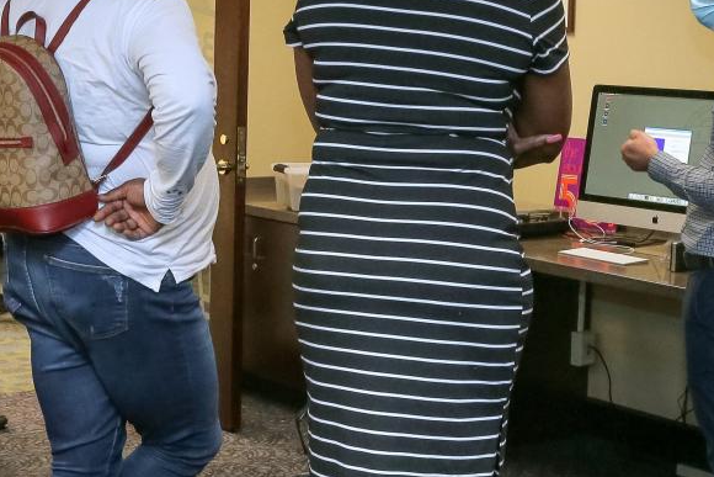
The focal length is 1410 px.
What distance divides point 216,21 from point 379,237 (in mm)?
2503

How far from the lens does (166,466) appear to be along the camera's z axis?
2.42m

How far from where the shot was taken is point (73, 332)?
2.28m

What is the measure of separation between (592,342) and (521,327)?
2.77 meters

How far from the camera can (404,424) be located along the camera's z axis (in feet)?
6.50

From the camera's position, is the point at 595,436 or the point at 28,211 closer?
the point at 28,211

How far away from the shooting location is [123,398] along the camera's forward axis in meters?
2.32

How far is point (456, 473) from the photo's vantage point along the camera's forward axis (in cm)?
201

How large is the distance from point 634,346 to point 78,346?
2702mm

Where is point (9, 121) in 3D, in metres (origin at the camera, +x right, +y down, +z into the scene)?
(-0.54, -0.18, 2.15)

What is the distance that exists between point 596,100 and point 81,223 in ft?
8.50

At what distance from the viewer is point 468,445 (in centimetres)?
201

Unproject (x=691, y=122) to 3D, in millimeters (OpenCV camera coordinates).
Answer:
(962, -335, 4221)

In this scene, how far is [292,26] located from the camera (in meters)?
2.09

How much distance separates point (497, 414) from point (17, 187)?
0.80 meters

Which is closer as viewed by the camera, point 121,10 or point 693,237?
point 121,10

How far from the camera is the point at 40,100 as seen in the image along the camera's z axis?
2.13 metres

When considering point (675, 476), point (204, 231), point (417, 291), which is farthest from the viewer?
point (675, 476)

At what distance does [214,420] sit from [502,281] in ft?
2.25

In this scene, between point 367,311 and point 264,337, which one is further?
point 264,337

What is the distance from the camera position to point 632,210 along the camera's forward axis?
428 centimetres

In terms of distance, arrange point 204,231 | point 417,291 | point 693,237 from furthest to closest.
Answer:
point 693,237, point 204,231, point 417,291

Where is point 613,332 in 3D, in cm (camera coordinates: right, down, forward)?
(83, 30, 469)
